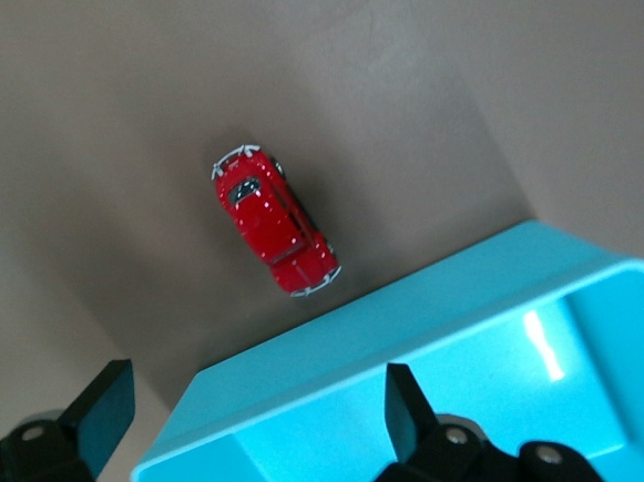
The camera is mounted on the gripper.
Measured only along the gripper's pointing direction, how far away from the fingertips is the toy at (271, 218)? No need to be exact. 5 in
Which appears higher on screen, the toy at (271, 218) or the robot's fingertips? The toy at (271, 218)
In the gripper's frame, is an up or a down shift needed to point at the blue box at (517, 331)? Down
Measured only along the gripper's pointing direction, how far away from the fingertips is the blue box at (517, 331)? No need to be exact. 6 in
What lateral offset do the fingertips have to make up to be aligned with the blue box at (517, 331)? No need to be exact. Right 7 in
